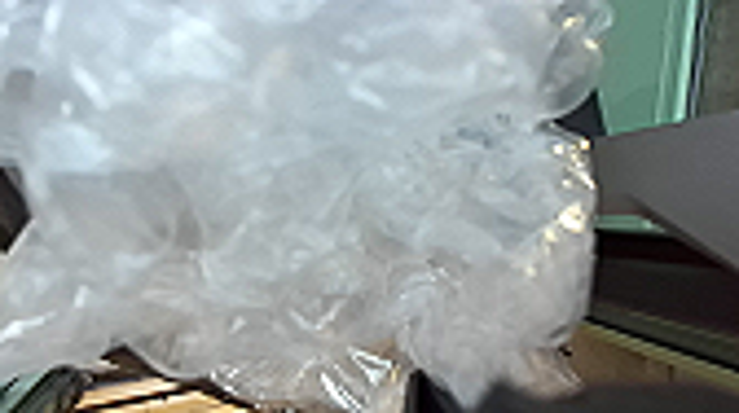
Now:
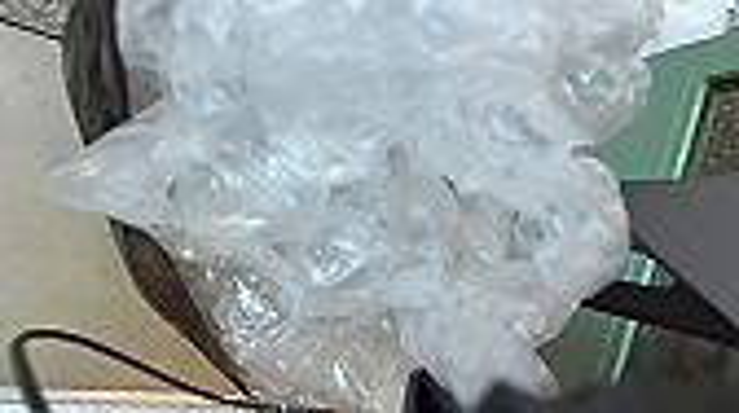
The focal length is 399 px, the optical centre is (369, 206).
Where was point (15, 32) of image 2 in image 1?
out of view
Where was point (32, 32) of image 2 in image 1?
out of view
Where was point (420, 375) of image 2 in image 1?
on the gripper
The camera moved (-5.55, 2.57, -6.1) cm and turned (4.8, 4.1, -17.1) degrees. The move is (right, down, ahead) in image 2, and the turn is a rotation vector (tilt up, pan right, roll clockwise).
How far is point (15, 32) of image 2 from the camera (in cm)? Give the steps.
In image 1: out of view, so can't triangulate
Depth ≈ 59.5 cm
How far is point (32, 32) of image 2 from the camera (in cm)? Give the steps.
In image 1: out of view, so can't triangulate
Depth ≈ 60.4 cm
